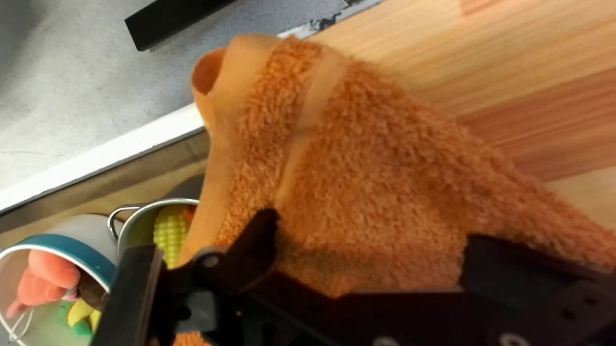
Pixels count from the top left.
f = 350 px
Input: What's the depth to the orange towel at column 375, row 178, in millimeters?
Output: 126 mm
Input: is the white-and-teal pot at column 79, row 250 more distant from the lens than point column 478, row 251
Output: yes
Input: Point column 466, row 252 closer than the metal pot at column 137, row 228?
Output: yes
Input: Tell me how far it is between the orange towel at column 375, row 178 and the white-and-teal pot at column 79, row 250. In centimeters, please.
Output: 23.2 cm
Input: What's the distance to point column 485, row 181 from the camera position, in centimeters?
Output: 11.6 cm
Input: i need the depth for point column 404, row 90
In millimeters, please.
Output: 122 mm
